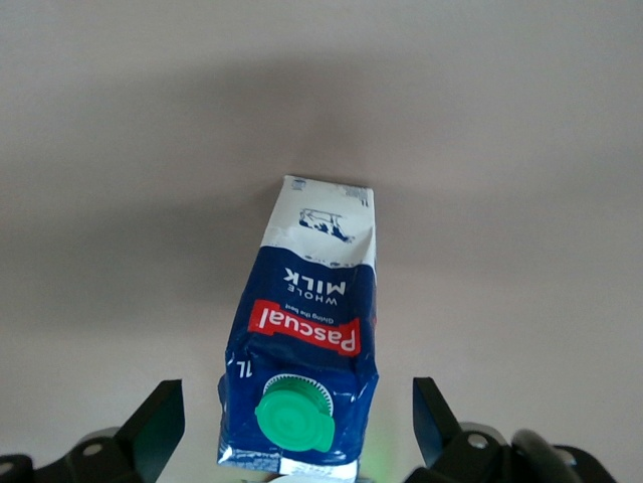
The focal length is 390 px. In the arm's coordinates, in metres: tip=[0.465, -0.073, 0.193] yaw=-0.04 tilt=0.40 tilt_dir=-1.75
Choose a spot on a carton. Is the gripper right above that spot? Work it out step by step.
Carton: pixel (306, 322)
Going straight down, the gripper lands at: (298, 380)
Offset right in the image ≈ 0.001 m
Offset up in the image ≈ 0.004 m
Image right, in the arm's axes = (cos(yaw), sin(yaw)) = (cos(-0.04), sin(-0.04)) = (0.999, -0.040)
Image up, in the arm's axes = (-sin(yaw), cos(yaw)) = (0.040, 0.999)
Move = offset right × image right + offset up × image up = 0.001 × (0.999, -0.040) + 0.004 × (0.040, 0.999) = (0.001, 0.004) m
Goal = tip + move = (0.465, -0.073) + (0.001, 0.004) = (0.466, -0.069) m
Distance to move = √(0.001² + 0.004²) = 0.004 m
Lined up (within 0.02 m)? 0.004 < 0.02, so yes
